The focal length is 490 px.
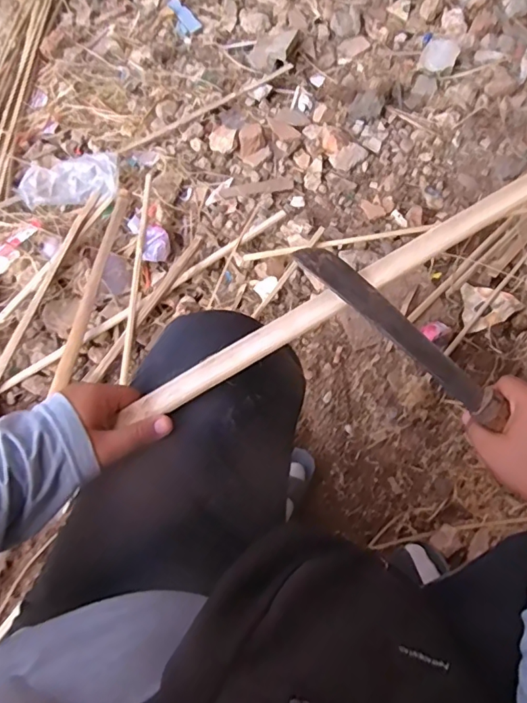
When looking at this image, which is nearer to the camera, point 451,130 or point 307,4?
point 451,130

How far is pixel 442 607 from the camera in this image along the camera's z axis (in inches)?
14.83

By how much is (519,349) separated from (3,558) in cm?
93.1

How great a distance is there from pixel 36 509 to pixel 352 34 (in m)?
1.395

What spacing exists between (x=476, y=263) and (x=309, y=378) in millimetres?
405

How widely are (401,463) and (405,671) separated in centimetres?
53.0

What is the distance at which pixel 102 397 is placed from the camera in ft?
1.489

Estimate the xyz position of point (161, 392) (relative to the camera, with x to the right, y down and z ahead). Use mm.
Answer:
(-94, 37, 466)

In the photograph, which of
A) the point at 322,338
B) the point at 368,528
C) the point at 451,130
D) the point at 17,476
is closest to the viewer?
the point at 17,476

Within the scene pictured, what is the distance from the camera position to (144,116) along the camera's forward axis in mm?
1199

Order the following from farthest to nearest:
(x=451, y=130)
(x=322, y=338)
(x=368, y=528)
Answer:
(x=451, y=130), (x=322, y=338), (x=368, y=528)

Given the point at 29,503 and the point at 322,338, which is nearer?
the point at 29,503

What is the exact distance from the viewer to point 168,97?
122.4 centimetres

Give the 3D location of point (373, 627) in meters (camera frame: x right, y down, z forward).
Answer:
(0.074, 0.182, 0.329)

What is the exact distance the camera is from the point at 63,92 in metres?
1.235

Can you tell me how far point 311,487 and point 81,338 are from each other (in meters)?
0.490

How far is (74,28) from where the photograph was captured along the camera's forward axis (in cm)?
143.5

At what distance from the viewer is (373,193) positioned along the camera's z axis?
106.3 cm

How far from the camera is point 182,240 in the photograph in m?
1.045

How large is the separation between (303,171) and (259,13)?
2.077 feet

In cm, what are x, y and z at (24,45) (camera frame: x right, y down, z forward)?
(-66.1, -85.2, 138.2)

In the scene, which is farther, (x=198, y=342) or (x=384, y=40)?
(x=384, y=40)

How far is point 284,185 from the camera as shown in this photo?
3.537 feet
